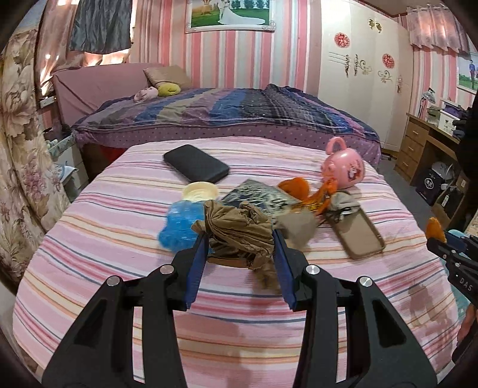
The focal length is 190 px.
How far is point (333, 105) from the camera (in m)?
1.899
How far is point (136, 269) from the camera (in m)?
0.180
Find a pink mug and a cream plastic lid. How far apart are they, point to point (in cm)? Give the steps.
Pink mug: pixel (344, 164), depth ≈ 30.2 cm
Cream plastic lid: pixel (196, 192), depth ≈ 30.2 cm
Offset across the image ≈ 27.1 cm
Depth offset = 30.2 - 30.2 = 0.0 cm
Distance = sqrt(offset across the image^2 + depth offset^2) = sqrt(27.1^2 + 0.0^2) = 27.1 cm
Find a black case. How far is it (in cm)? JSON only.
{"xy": [198, 166], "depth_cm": 35.8}
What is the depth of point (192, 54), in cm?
220.0
